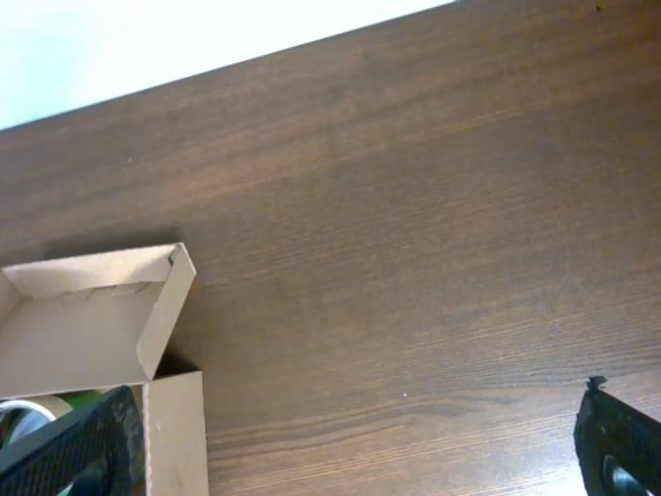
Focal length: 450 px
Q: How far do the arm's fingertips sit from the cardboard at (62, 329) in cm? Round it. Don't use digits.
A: forty-four centimetres
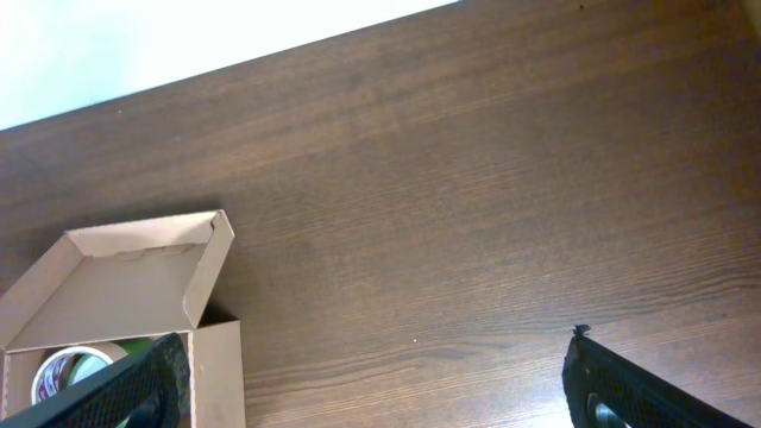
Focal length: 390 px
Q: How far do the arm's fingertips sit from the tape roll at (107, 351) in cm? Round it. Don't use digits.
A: forty-one centimetres
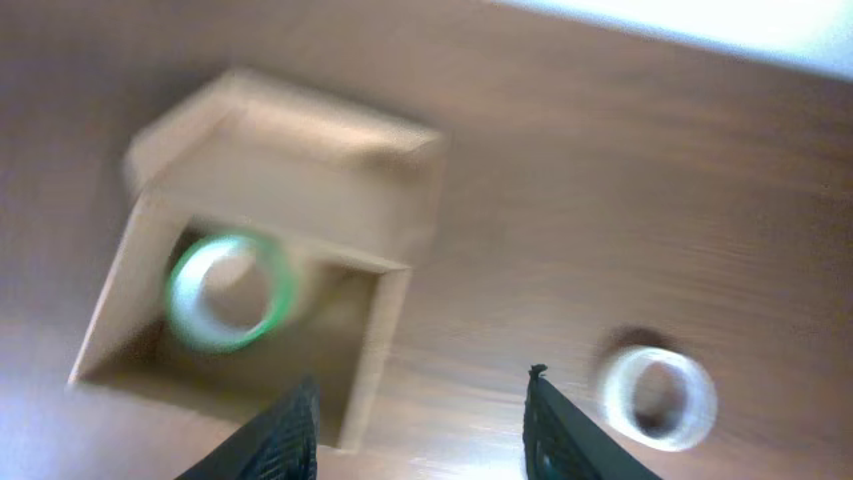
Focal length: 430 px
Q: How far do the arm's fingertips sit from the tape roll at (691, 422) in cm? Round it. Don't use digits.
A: forty-four centimetres
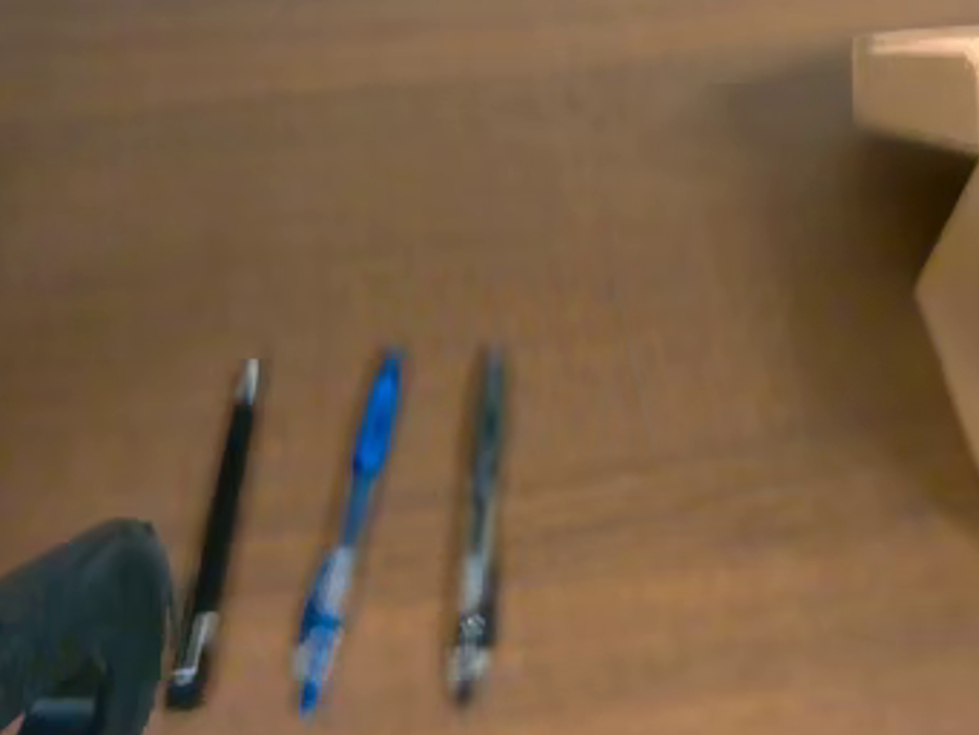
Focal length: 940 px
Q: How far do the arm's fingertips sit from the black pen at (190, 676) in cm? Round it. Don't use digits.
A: thirty-one centimetres
